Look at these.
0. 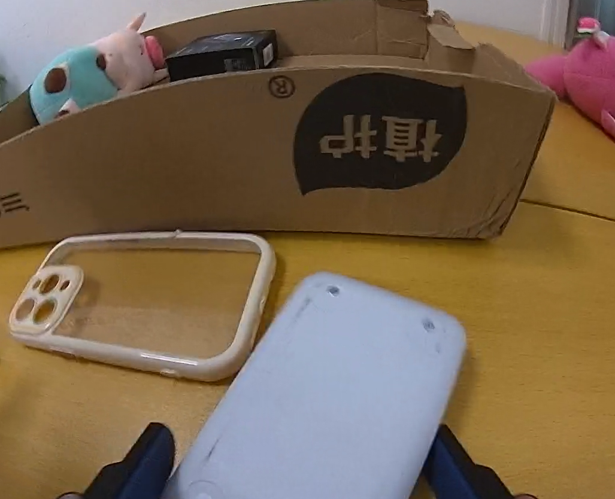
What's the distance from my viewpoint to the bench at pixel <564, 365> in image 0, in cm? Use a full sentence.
From where the picture was taken, the bench at pixel <564, 365> in image 0 is about 12.1 centimeters away.

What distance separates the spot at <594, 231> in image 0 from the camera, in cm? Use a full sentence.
The scene depth at the spot at <594, 231> in image 0 is 17.8 centimeters.

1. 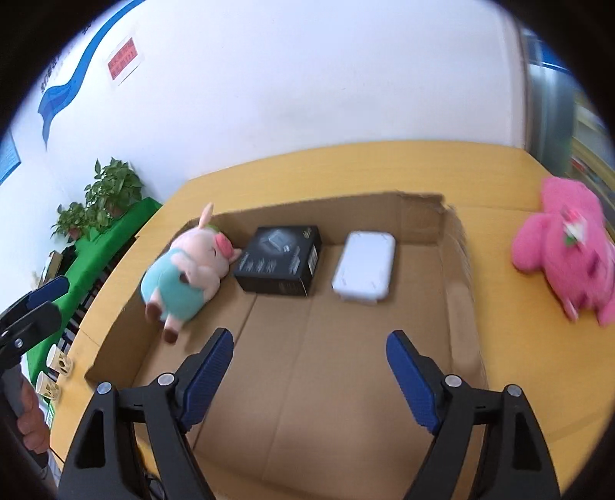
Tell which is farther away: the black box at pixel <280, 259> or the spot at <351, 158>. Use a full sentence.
Of the black box at pixel <280, 259> and the spot at <351, 158>, the one sitting further away is the spot at <351, 158>.

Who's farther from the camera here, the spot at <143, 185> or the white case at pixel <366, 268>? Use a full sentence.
Seen from the camera, of the spot at <143, 185> and the white case at pixel <366, 268> the further one is the spot at <143, 185>.

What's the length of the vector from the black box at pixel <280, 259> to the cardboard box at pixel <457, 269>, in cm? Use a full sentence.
A string stretched from the black box at pixel <280, 259> to the cardboard box at pixel <457, 269> would measure 21.3 centimeters.

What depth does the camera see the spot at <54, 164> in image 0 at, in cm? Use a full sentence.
The spot at <54, 164> in image 0 lies at roughly 15.7 centimeters from the camera.

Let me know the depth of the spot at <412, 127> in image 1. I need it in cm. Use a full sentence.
From where the picture was taken, the spot at <412, 127> in image 1 is about 60.1 centimeters away.

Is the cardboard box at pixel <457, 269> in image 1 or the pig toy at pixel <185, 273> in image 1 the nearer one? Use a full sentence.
Depth-wise, of the cardboard box at pixel <457, 269> in image 1 and the pig toy at pixel <185, 273> in image 1, the nearer is the cardboard box.

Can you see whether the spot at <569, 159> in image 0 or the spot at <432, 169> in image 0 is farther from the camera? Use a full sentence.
Looking at the spot at <569, 159> in image 0 and the spot at <432, 169> in image 0, the one further back is the spot at <569, 159> in image 0.

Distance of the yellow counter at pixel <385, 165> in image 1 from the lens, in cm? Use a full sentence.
The yellow counter at pixel <385, 165> in image 1 has a depth from the camera of 52.6 centimeters.

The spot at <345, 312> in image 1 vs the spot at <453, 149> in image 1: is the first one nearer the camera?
yes

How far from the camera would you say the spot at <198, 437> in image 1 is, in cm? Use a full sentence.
In camera coordinates, the spot at <198, 437> in image 1 has a depth of 19.9 centimeters.

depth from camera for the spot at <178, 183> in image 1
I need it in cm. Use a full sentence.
The camera is separated from the spot at <178, 183> in image 1 by 95.9 centimeters.

